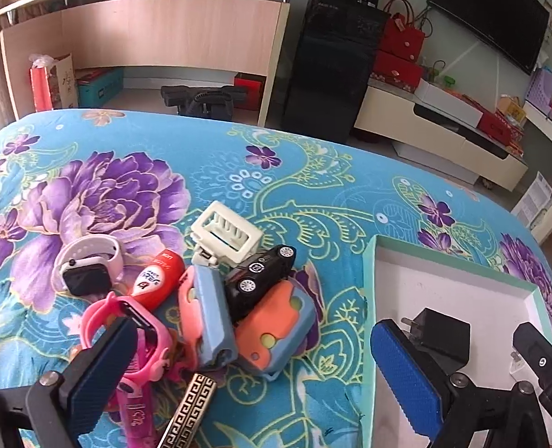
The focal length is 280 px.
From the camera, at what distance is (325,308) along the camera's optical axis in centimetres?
22.0

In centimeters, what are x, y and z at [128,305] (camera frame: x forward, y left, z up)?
(14.8, 8.9, -5.0)

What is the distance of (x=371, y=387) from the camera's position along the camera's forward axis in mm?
151

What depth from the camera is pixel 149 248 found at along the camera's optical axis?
220 mm

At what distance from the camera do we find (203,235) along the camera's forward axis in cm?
21.4

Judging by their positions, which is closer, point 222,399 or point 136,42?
point 222,399

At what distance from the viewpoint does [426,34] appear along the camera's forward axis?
110.9cm

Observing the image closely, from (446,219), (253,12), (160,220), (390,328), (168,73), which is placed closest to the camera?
(390,328)

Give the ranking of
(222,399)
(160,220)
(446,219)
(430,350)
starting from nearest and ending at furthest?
(222,399) → (430,350) → (160,220) → (446,219)

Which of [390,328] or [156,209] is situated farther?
[156,209]

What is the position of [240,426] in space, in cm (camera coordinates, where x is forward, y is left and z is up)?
(14.2, 2.0, -12.7)

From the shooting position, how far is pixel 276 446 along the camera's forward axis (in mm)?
136

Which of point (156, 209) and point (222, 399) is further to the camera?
point (156, 209)

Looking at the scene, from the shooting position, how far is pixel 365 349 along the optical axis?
190 mm

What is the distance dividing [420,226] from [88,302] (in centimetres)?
35.9

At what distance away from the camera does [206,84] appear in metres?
1.416

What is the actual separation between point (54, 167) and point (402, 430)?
1.447 feet

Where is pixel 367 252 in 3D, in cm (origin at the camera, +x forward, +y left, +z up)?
(24.6, -8.4, -2.6)

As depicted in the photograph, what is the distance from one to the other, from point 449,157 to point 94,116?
1.614 metres

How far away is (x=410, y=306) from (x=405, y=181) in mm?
205

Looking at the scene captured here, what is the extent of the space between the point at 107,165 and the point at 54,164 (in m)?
0.080

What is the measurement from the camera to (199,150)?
323 mm

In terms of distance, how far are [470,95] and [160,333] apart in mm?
2043
